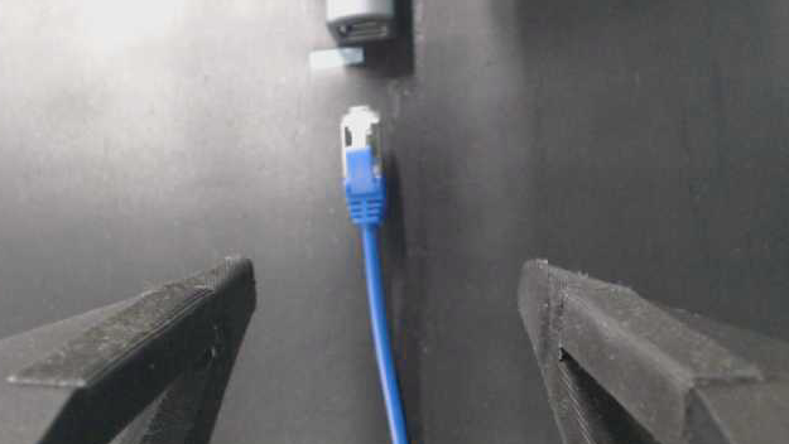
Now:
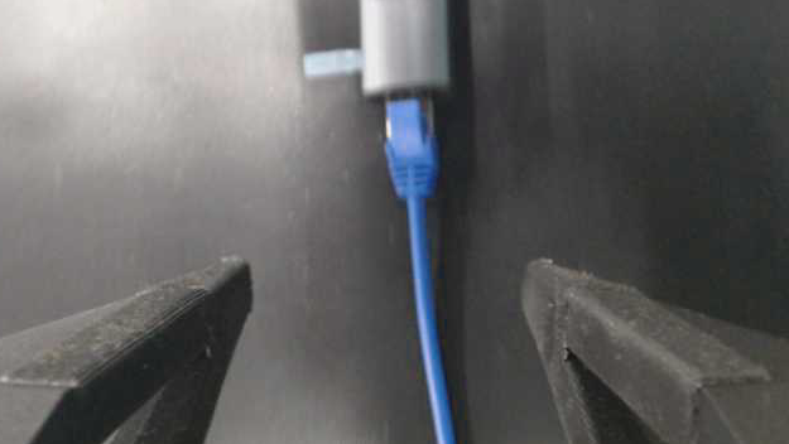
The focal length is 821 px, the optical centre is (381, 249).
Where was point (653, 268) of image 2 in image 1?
[597, 211]
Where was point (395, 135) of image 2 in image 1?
moved
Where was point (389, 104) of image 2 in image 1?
moved
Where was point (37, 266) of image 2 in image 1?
[73, 217]
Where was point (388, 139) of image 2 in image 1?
moved
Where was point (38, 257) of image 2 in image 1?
[74, 210]
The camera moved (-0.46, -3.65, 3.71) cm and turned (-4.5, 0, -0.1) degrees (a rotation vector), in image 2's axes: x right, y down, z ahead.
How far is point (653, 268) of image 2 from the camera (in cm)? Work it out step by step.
Same point in image 1: (597, 211)
Lens distortion: small
Without the rotation = (597, 211) rotated by (4.5, 0, 0.1) degrees = (599, 146)
Shift in y = 146 − 268 = -122 px
Pixels from centre = 146 − 249 = -103 px
Depth = (focal length × move down − pixels from centre × move ahead) / shift = (821 × (-3.65) − (-103) × 3.71) / (-122) = (-2996.65 − (-382.13)) / (-122) = -2614.52 / (-122) = 21.4 cm
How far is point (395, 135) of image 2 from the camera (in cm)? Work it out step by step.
Same point in image 1: it moved, so can't triangulate
Depth by eye ≈ 21.6 cm
